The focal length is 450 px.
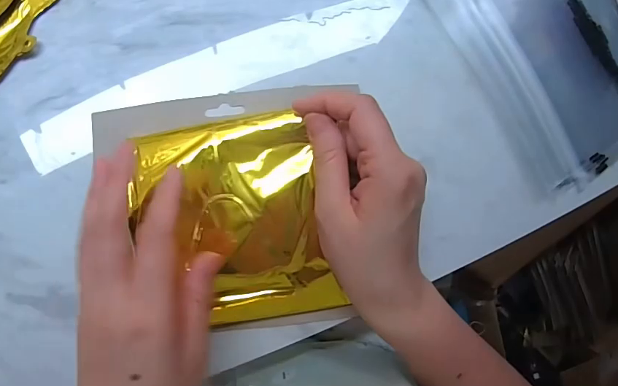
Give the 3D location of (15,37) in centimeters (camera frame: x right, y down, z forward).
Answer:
(-22.6, -13.4, 28.7)

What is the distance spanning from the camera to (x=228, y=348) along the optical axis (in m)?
0.29

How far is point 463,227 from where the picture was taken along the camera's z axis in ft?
1.05

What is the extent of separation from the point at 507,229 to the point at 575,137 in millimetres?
117

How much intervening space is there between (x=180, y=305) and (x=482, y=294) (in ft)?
1.75

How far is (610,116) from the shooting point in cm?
35.7

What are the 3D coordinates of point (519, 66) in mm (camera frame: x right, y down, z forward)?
(179, -111, 342)

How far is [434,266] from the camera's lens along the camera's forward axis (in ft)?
1.03

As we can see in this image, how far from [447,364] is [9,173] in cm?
34.1

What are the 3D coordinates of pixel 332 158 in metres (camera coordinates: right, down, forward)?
(0.014, -0.020, 0.263)

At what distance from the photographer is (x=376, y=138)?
0.24 m

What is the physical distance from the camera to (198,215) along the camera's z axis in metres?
0.28

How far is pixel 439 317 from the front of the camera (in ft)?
0.90

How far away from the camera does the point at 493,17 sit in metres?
0.34

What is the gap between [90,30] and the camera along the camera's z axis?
0.980 ft
